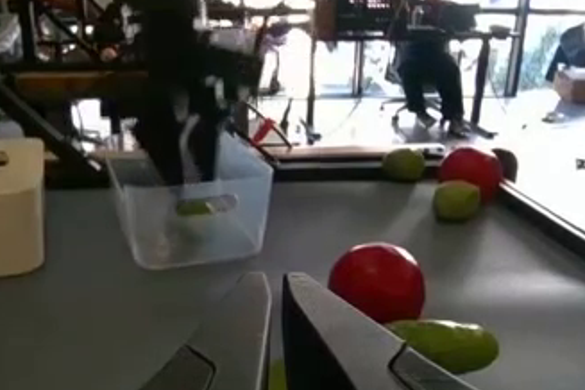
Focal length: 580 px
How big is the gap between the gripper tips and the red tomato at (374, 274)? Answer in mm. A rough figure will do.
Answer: About 317 millimeters.
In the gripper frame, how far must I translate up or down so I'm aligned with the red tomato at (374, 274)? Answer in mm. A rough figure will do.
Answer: 132 millimeters down.
